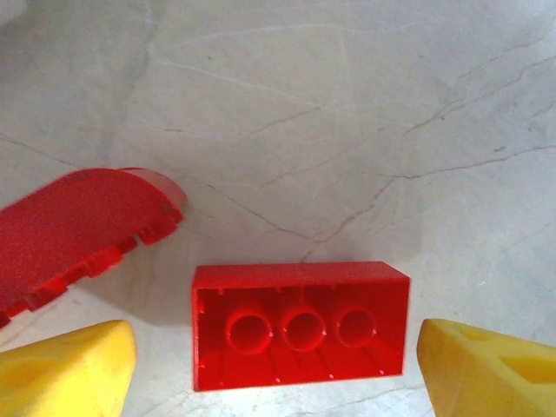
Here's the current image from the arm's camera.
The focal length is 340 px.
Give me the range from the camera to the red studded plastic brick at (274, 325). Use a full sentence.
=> Along the camera's viewing axis, the red studded plastic brick at (274, 325) is 0.102 metres out.
